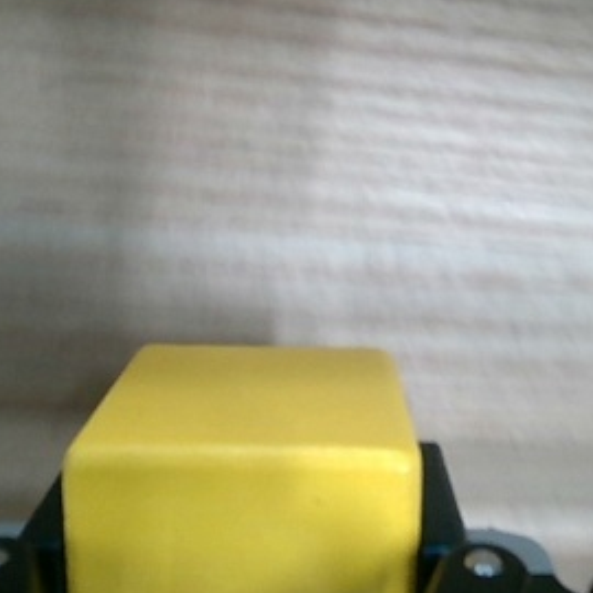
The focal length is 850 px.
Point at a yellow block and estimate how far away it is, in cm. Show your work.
Position in the image: (244, 482)
Edges: (64, 524), (418, 524)
Span in pixels = 418 − 64 = 354 px
Physical span ≈ 4.9 cm
Depth = focal length × physical span / span in pixels = 850 × 4.9 / 354 = 11.8 cm
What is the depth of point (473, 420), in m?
0.238
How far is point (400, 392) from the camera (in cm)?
14.3
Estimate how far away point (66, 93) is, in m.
0.214
